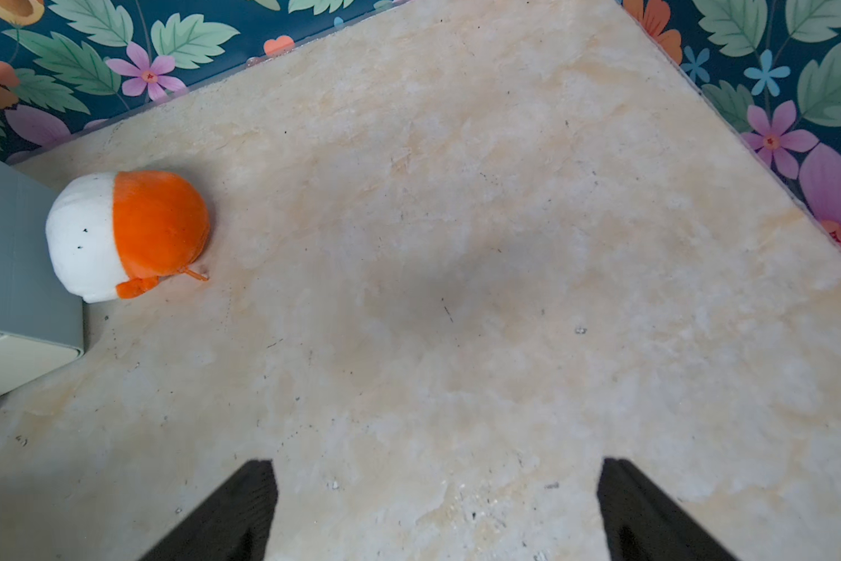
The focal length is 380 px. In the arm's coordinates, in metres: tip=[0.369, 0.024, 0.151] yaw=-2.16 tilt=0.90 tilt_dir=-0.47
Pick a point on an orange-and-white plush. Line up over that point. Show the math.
Orange-and-white plush: at (129, 232)
Where the gripper would land: (457, 468)
Offset right in the picture ≈ -0.210 m
Offset up in the picture ≈ 0.131 m
Picture right, in the arm's axes = (cos(yaw), sin(yaw)) = (cos(-2.16), sin(-2.16)) = (-0.556, -0.831)
Picture up, in the arm's axes = (-sin(yaw), cos(yaw)) = (0.831, -0.556)
Move = offset right × picture right + offset up × picture up = -0.210 × (-0.556, -0.831) + 0.131 × (0.831, -0.556) = (0.226, 0.102) m
New position = tip + move = (0.369, 0.024) + (0.226, 0.102) = (0.595, 0.126) m
Distance to move = √(0.226² + 0.102²) = 0.248 m
Already lined up (within 0.02 m)? 0.248 ≥ 0.02, so no
